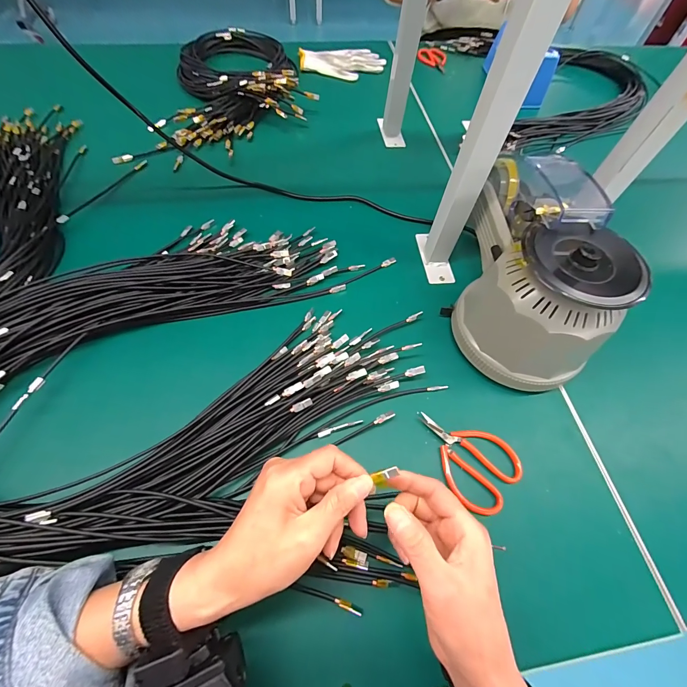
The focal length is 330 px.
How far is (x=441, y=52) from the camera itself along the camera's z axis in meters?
0.86

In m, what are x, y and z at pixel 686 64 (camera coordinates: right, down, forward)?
(0.323, -0.263, 0.313)

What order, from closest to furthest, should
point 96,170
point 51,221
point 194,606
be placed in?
point 194,606 → point 51,221 → point 96,170

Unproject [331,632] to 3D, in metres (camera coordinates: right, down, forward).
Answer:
(-0.011, 0.252, 0.290)

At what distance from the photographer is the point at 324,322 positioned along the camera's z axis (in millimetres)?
432

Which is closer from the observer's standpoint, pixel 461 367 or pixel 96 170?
pixel 461 367

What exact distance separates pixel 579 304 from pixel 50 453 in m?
0.56

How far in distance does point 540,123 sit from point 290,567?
90.0 cm

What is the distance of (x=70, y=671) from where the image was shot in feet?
0.64

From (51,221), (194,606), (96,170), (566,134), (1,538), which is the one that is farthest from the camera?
(566,134)

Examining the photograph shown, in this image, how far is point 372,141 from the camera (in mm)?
647

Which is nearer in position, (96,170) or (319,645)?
(319,645)

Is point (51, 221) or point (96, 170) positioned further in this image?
point (96, 170)

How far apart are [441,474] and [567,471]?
14.1cm

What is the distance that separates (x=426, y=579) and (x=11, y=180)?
2.507 ft

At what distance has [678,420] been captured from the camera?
0.39 metres

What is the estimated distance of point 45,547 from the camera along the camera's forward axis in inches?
10.90

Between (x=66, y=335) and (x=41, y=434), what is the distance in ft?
0.37

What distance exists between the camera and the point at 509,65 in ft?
0.93

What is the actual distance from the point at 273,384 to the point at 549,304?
0.29m

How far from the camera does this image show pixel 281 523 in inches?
8.13

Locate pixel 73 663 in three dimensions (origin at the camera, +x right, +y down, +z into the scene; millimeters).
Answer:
(-160, 190, 198)

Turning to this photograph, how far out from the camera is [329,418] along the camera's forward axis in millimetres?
367
